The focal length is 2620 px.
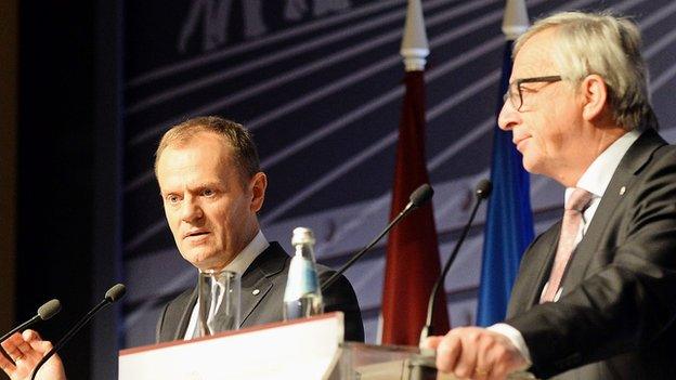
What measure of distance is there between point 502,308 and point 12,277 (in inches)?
135

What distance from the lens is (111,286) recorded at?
42.9ft

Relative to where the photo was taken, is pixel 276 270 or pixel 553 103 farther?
pixel 276 270

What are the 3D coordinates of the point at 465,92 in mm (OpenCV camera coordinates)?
(569, -436, 11703)

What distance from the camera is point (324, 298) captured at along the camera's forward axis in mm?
7223

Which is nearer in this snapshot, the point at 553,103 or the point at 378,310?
the point at 553,103

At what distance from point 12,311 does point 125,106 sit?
130 centimetres

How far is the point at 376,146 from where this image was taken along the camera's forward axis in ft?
40.1

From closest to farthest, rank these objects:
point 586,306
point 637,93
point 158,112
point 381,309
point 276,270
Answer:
1. point 586,306
2. point 637,93
3. point 276,270
4. point 381,309
5. point 158,112

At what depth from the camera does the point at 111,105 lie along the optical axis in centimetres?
1341

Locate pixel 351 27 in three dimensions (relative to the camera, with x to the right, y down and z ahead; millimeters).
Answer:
(65, -783, 12625)

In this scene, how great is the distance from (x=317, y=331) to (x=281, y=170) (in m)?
7.88

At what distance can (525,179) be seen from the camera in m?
10.9

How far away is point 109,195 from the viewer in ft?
43.4

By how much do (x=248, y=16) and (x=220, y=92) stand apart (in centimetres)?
41

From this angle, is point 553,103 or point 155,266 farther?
point 155,266

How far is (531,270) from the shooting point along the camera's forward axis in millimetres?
6738

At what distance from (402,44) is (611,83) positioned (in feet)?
17.5

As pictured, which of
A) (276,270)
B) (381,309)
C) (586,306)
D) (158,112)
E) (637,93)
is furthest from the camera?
(158,112)

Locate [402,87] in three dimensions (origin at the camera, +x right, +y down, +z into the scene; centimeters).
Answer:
(30, -48, 1216)

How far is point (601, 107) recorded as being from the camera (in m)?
6.38

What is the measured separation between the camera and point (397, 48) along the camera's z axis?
1232cm

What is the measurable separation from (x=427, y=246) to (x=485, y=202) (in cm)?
38
